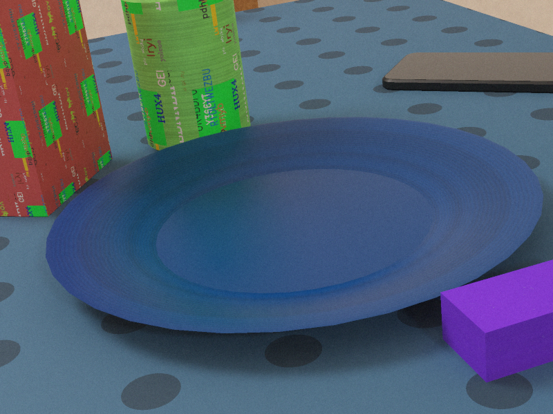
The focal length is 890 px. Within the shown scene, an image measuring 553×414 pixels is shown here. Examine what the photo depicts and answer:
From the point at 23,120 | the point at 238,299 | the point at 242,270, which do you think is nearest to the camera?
the point at 238,299

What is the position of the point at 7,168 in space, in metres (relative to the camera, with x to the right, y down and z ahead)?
(-0.148, -0.021, 0.488)

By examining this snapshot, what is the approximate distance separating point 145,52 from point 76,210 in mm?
120

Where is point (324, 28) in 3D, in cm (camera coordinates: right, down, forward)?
(4.5, -16.6, 82.4)

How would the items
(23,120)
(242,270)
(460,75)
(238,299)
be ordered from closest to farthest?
(238,299), (242,270), (23,120), (460,75)

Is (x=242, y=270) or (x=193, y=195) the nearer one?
(x=242, y=270)

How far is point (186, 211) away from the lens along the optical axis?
470 millimetres

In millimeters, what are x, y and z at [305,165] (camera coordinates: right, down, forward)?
(17, -24, 507)

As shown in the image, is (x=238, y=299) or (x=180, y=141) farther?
(x=180, y=141)

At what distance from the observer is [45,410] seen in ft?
1.081

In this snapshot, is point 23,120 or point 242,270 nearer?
point 242,270

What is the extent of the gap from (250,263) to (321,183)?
0.092 metres

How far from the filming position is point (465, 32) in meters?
0.753

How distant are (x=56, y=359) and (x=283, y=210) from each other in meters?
0.147

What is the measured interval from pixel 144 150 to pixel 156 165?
0.241ft

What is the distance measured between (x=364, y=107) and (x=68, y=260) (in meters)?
0.266

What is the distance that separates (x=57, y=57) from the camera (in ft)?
1.651

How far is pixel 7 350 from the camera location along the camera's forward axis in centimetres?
37.2

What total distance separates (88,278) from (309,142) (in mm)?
181

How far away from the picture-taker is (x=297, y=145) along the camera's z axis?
0.522 metres

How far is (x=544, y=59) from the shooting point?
0.626m

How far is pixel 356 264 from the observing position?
39.5 centimetres

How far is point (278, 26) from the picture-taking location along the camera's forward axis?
0.855m
